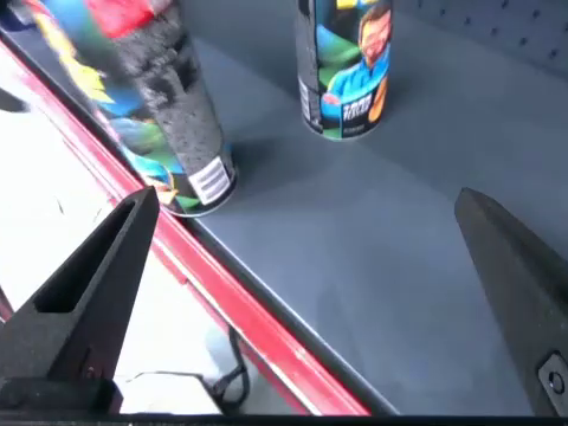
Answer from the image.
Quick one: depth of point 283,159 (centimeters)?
about 30 centimeters

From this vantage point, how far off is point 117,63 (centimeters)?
about 17 centimeters

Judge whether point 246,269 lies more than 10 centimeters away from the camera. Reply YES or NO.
YES

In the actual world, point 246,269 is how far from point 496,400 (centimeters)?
about 15 centimeters

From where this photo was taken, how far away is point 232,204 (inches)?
about 11 inches

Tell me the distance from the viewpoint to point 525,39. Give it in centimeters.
about 32 centimeters

